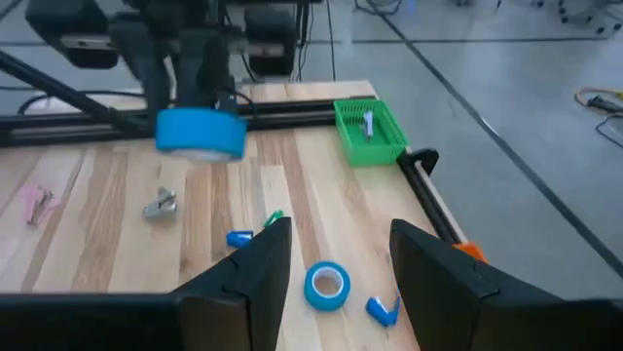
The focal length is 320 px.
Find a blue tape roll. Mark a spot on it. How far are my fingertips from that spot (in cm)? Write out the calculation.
Where the fingertips would meet: at (342, 230), depth: about 10.9 cm
Blue tape roll: at (325, 302), depth: about 40.5 cm
Forward = object depth - fingertip depth = 40.5 - 10.9 = 29.6 cm
Right of the fingertips: about 0.7 cm
Down from the fingertips: about 14.3 cm
Distance = sqrt(forward^2 + right^2 + down^2) = sqrt(29.6^2 + 0.7^2 + 14.3^2) = 32.9 cm
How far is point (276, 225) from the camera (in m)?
0.10
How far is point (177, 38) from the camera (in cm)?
24.7
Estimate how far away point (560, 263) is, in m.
1.51
